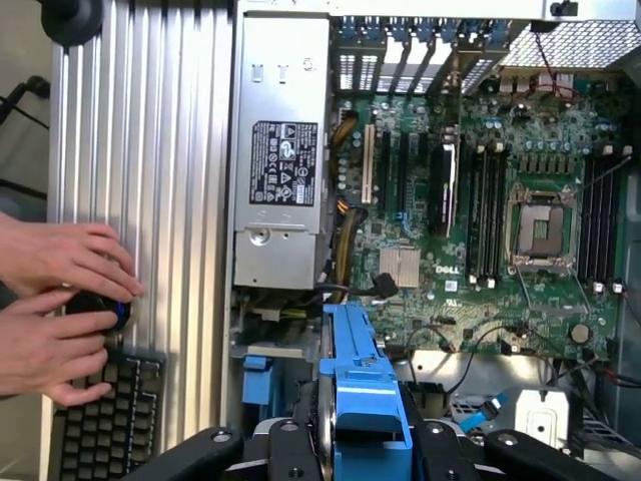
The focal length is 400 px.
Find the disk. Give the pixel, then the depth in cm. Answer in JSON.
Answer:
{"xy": [366, 392], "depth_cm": 10.1}

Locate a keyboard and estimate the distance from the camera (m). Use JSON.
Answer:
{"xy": [105, 422], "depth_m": 0.457}

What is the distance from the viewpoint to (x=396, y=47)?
33.9cm

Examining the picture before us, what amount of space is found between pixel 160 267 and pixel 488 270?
1.270 ft

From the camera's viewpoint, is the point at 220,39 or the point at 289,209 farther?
the point at 220,39

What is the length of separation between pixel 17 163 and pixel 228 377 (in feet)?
4.912

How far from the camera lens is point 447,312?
1.475ft

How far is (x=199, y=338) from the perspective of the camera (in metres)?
0.487

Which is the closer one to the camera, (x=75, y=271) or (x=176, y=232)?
(x=75, y=271)

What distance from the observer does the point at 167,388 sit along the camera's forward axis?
49.0 centimetres

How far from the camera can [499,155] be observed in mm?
434

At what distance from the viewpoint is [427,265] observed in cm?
45.0

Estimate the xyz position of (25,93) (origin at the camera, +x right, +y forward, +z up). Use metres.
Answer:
(-1.030, 1.364, 0.530)

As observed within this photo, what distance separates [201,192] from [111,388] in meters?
0.250

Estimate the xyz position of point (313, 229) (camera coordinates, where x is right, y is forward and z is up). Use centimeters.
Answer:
(-0.4, 30.6, 1.2)

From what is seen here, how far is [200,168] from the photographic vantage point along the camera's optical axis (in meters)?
0.481

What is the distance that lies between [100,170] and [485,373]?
0.527 meters

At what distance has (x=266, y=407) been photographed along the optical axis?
0.346 m

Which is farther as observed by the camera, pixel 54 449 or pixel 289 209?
pixel 54 449
